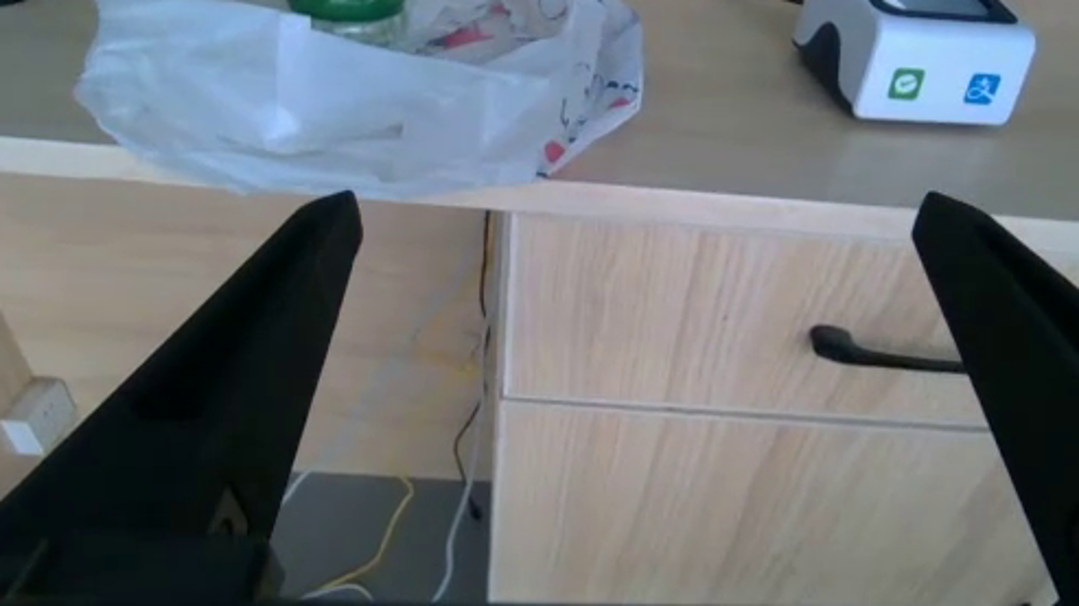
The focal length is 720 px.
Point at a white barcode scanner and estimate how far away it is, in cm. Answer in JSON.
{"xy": [913, 44], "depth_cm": 34.8}
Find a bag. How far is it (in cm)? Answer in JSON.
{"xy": [476, 95], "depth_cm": 22.5}
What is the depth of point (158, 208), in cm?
85.9
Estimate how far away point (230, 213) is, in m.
0.859
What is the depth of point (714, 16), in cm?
49.0
